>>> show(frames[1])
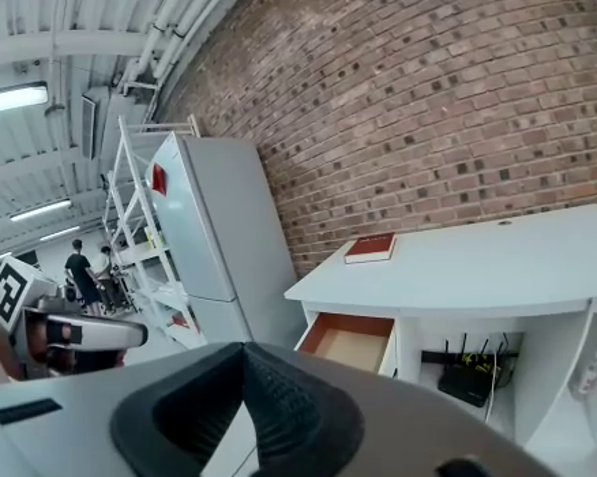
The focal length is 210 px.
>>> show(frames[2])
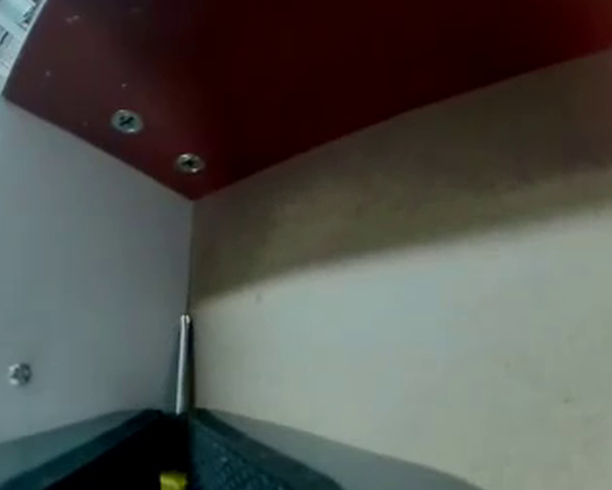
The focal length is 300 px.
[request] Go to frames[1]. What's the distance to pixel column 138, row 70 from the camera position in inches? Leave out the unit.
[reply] 42.4
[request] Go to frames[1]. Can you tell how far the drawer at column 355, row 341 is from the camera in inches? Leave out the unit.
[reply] 28.3
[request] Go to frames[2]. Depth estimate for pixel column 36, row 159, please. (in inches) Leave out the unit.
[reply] 2.7
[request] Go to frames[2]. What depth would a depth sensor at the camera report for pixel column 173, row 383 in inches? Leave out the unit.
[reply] 4.3
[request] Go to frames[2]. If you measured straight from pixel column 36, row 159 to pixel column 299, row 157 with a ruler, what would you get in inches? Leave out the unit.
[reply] 3.8
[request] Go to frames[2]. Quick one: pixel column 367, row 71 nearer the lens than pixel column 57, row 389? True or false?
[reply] false
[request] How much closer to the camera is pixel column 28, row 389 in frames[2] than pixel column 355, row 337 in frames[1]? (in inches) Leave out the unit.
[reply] 26.9
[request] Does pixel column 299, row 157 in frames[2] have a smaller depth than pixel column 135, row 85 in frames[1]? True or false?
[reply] true
